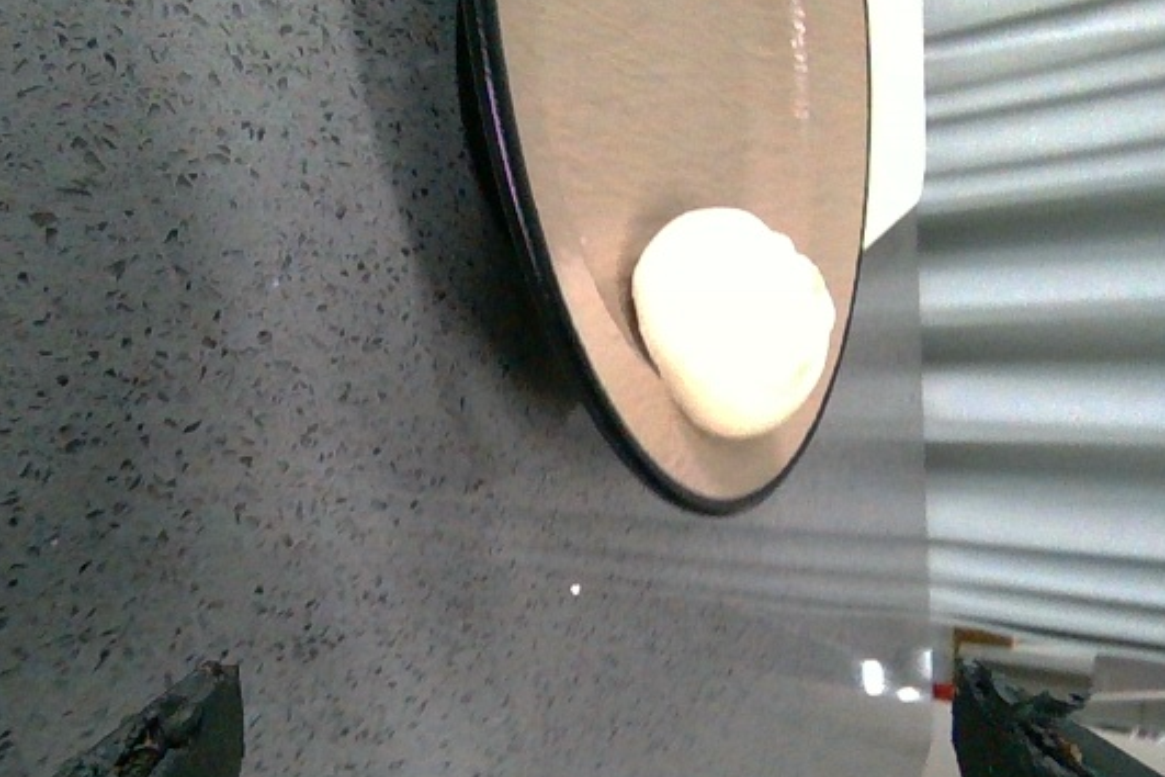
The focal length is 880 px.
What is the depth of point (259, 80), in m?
0.155
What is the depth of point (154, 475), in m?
0.143
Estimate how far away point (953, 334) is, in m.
0.658
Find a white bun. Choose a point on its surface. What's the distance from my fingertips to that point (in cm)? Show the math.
Where the fingertips would meet: at (578, 692), depth ≈ 10.0 cm
White bun: at (733, 321), depth ≈ 19.8 cm
Ahead = object depth - fingertip depth = 19.8 - 10.0 = 9.8 cm
Right of the fingertips ≈ 4.3 cm
Down from the fingertips ≈ -6.2 cm
Straight-line distance = √(ahead² + right² + down²) = √(9.8² + 4.3² + (-6.2)²) = 12.4 cm
